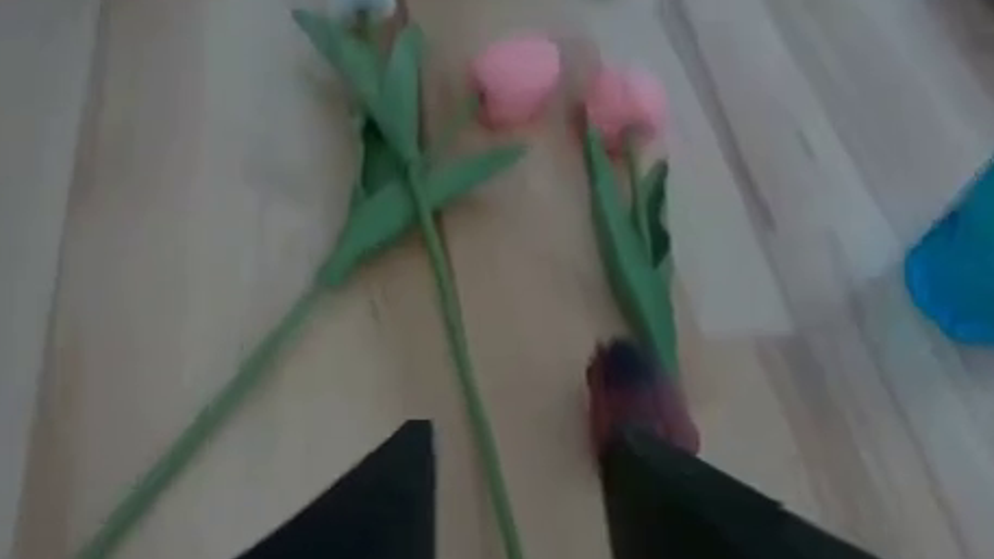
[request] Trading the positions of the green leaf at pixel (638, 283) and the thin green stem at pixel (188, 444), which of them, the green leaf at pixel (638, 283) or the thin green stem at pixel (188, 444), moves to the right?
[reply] The thin green stem.
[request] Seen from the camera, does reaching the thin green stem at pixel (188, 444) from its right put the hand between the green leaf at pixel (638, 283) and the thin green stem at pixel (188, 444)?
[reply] Yes.
